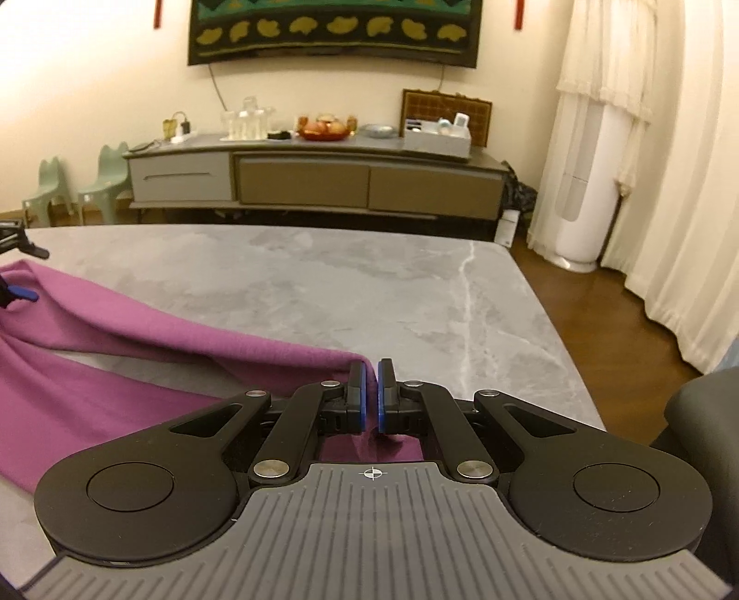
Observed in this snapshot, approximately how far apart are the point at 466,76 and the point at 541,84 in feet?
1.361

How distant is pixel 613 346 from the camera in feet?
3.569

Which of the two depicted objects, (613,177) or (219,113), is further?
(219,113)

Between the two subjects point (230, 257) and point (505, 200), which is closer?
point (230, 257)

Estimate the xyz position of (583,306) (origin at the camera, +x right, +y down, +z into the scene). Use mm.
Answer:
(871, 44, 1282)

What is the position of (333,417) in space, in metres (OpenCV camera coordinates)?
(-0.012, 0.033, 0.088)

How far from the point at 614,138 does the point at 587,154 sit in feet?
0.519

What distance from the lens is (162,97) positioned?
142.9 cm

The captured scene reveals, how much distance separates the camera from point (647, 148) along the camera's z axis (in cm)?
111.5

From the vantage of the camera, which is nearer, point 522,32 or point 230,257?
point 230,257

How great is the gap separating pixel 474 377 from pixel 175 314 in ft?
1.129

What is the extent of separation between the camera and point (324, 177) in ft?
4.451

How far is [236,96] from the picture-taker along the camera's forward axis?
58.27 inches

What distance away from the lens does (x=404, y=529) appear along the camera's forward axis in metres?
0.046

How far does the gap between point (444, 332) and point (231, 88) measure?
176.6 cm

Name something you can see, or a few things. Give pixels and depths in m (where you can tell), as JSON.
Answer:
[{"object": "grey marble table", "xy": [370, 286], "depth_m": 0.442}, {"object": "long sideboard", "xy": [314, 180], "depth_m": 1.365}, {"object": "purple garment", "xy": [93, 393]}, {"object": "wooden floor", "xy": [624, 314], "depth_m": 1.260}, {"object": "white tower appliance", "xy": [582, 208], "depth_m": 1.352}]

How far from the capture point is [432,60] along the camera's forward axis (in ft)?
4.316

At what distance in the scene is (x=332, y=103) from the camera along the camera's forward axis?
1.530 meters
